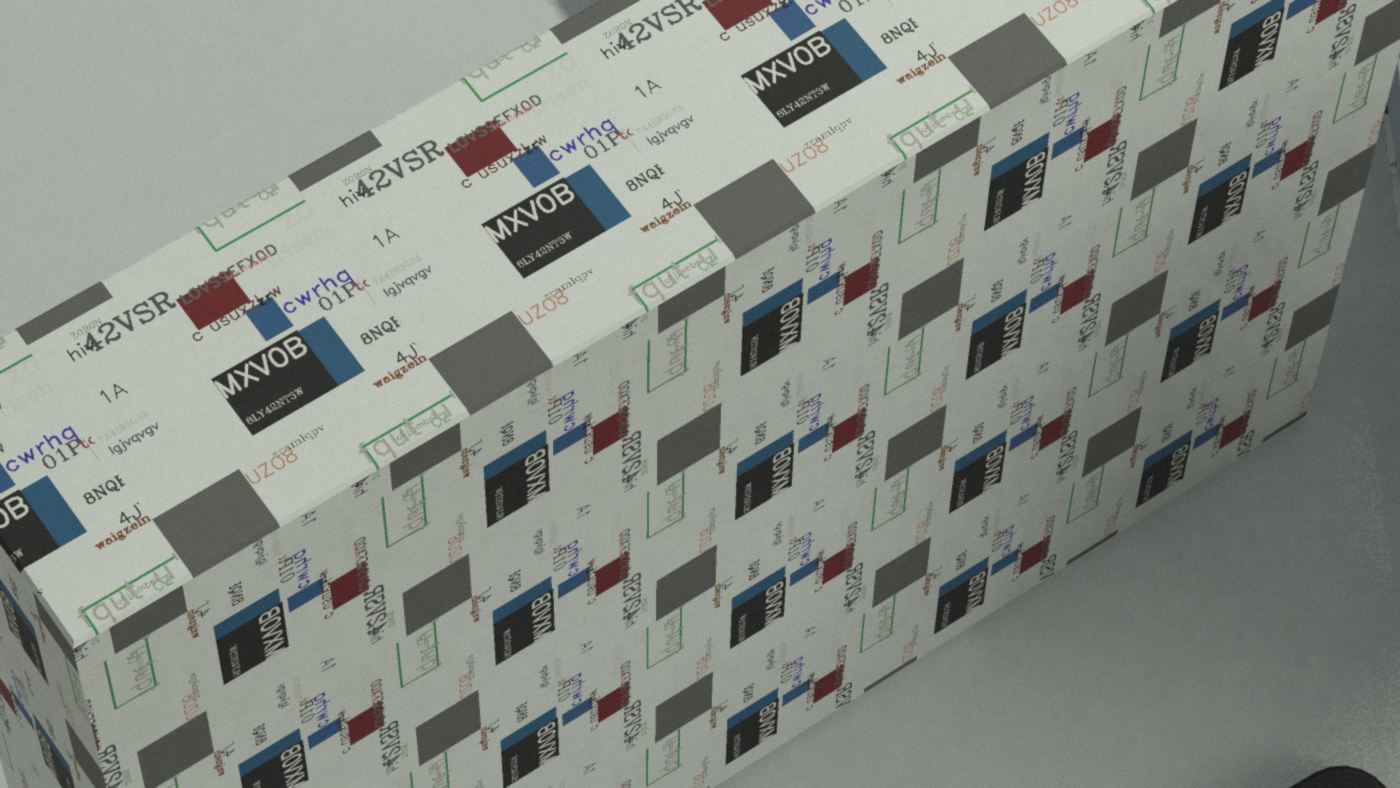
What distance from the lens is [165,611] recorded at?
2.414 ft

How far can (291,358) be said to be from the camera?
0.753 meters

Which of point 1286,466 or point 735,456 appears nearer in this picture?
point 735,456

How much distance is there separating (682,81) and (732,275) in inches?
1.46

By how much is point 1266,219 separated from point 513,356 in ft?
0.660

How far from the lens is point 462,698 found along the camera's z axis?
0.833 metres

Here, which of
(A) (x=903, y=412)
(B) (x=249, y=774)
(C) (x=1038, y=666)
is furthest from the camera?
(C) (x=1038, y=666)

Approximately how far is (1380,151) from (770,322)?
10.96 inches

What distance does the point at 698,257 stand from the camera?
76.3cm

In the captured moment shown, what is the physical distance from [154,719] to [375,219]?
0.302 ft

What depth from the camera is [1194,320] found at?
0.910 metres

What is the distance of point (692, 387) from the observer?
2.598 ft

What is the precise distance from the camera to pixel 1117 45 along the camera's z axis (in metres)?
0.791

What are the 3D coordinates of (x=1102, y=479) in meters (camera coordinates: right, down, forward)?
(0.084, 0.018, 0.946)

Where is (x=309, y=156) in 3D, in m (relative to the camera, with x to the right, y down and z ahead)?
(-0.088, -0.054, 1.023)

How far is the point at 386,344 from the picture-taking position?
2.474 ft

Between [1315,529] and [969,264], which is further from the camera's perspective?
[1315,529]

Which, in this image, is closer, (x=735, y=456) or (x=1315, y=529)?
(x=735, y=456)

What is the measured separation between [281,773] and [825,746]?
173 mm

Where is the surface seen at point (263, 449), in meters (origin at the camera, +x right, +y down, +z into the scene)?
(-0.072, 0.009, 0.744)

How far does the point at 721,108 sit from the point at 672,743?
0.180 metres

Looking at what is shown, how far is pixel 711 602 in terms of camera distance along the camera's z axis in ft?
2.853

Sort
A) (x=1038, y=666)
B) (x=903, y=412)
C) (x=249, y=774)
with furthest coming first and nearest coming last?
(x=1038, y=666)
(x=903, y=412)
(x=249, y=774)
